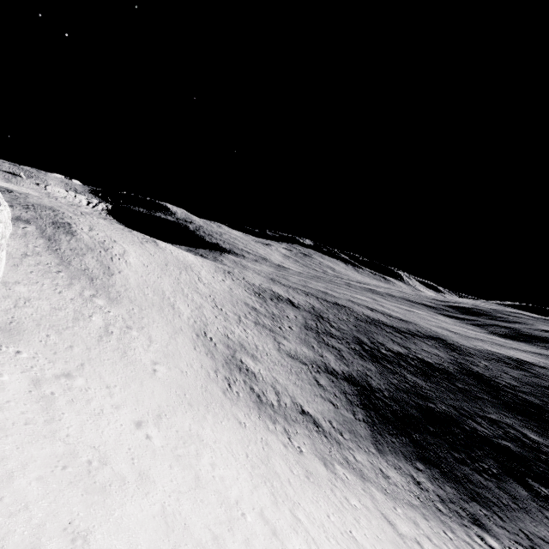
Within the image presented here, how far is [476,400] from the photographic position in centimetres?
4584

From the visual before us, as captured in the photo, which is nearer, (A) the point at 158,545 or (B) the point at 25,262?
(A) the point at 158,545

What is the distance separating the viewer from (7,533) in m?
6.79

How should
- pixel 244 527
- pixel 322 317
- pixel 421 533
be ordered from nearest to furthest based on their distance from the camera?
pixel 244 527 → pixel 421 533 → pixel 322 317

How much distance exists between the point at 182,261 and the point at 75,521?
51.7 metres

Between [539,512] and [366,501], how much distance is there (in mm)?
19448

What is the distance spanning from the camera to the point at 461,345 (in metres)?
74.0

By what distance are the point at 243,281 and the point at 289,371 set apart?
3765 cm

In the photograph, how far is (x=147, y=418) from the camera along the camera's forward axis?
16719 millimetres

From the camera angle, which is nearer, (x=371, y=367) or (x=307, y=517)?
(x=307, y=517)

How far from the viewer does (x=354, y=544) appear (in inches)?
643

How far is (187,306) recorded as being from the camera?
129 feet

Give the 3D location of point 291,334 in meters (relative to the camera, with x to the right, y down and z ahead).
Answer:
(3.13, 11.16, 51.41)

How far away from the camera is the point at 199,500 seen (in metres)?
12.4

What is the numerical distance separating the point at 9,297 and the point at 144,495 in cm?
1720

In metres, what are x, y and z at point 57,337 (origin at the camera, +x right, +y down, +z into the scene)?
(-14.59, 4.25, 18.48)

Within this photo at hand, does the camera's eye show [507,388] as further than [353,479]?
Yes

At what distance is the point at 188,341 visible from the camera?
31641 mm

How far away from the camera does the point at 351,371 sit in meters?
46.1

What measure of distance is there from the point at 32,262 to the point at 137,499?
962 inches

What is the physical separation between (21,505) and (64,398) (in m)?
6.91

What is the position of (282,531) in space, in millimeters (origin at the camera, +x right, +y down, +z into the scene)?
(412, 12993, 13883)

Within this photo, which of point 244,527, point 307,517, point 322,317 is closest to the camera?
point 244,527
